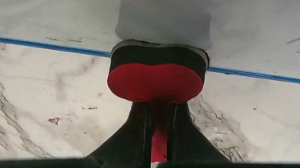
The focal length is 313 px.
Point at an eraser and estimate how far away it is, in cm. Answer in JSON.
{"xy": [157, 79], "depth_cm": 11.7}
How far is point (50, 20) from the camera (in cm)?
10.9
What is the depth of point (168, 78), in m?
0.117
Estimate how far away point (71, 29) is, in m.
0.113
